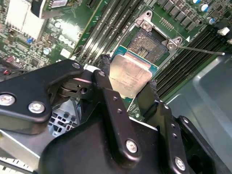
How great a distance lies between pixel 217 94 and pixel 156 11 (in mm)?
131

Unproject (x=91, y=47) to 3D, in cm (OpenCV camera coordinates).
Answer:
(-3.5, -5.6, 21.0)

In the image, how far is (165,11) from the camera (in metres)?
0.181

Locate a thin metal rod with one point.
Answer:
(203, 50)

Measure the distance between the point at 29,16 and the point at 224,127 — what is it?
0.887 feet

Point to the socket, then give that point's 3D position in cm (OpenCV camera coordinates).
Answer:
(151, 43), at (5.0, -6.1, 20.2)

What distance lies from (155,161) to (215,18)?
19.9 centimetres

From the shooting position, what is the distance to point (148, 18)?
0.187m

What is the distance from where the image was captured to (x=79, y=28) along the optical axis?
201 millimetres

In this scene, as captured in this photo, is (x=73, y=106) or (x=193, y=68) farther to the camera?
(x=73, y=106)

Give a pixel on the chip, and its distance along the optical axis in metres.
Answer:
(130, 74), 0.142 metres

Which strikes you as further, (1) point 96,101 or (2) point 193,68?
(2) point 193,68

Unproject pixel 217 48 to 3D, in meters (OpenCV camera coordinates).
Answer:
(0.142, -0.053, 0.198)

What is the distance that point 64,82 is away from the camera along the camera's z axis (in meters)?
0.095

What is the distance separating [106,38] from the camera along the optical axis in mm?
202

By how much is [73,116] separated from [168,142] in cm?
26.9

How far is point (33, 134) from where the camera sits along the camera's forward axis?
60mm

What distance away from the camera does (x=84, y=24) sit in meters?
0.197

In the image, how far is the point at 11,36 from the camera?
0.696ft

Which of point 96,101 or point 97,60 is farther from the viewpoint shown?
point 97,60
